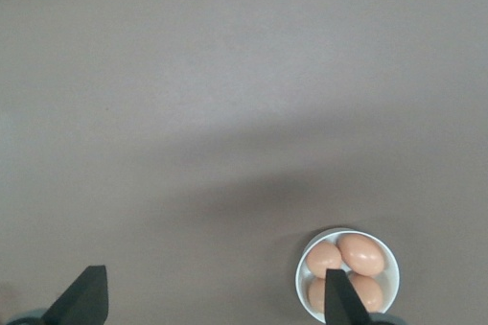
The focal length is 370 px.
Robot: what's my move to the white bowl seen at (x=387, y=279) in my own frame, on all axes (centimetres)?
right by 19 centimeters, down by 14 centimeters and forward by 26 centimeters

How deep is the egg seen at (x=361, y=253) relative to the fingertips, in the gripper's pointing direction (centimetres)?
25 centimeters

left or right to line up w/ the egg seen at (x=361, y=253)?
right

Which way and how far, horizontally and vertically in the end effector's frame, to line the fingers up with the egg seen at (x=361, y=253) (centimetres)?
right by 15 centimeters and down by 10 centimeters

